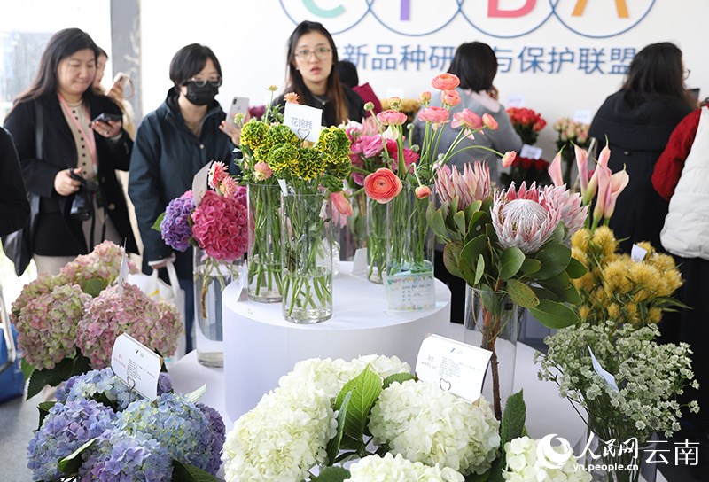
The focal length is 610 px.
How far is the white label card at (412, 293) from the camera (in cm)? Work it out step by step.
Opposite edges: (385, 291), (435, 291)
Physical size ~ 10.0 cm
Apparent size = 435 - 385 = 50 px
Distance from the camera = focal length * physical size / apparent size = 610 * 10.0 / 50 = 122.0 cm
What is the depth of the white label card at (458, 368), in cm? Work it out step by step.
Opposite edges: (416, 358), (484, 377)
Physical size ~ 9.7 cm
Apparent size = sqrt((484 - 416)**2 + (377 - 358)**2) = 71 px
Distance from the camera = focal length * physical size / apparent size = 610 * 9.7 / 71 = 83.3 cm
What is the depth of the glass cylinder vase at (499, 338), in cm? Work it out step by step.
Opposite edges: (495, 291), (491, 408)
Physical size ~ 20.2 cm
Apparent size = sqrt((495 - 491)**2 + (408 - 291)**2) = 117 px
Distance from the camera = focal length * physical size / apparent size = 610 * 20.2 / 117 = 105.3 cm
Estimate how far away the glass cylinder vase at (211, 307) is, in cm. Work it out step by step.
Opposite edges: (204, 251), (204, 365)
Physical size ~ 29.0 cm
Apparent size = 365 - 251 = 114 px
Distance from the camera = focal length * physical size / apparent size = 610 * 29.0 / 114 = 155.2 cm
